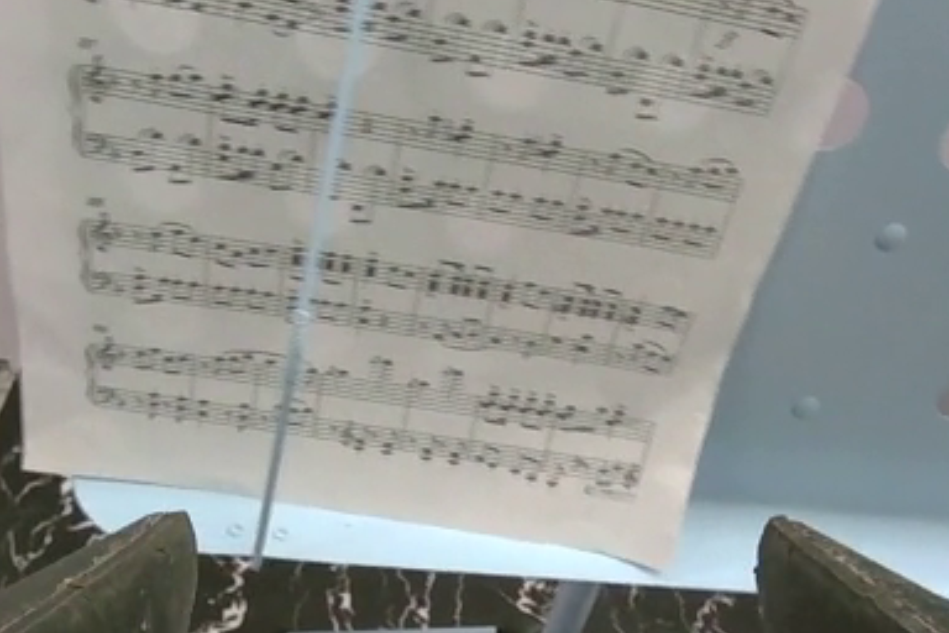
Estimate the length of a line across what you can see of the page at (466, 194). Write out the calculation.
Physical span ~ 21.2 cm
Opposite edges: (8, 194), (797, 194)
Apparent span = 797 - 8 = 789 px
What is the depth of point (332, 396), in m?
0.298
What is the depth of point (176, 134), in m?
0.246
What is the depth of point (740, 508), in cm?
34.9
